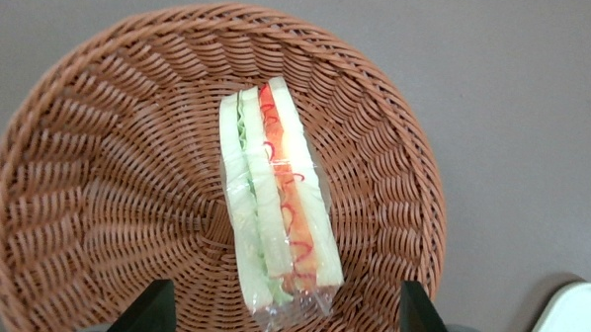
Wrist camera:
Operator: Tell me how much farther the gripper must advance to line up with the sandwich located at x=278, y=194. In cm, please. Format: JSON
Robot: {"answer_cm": 4.9}
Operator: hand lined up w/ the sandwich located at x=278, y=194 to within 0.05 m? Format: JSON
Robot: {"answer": true}
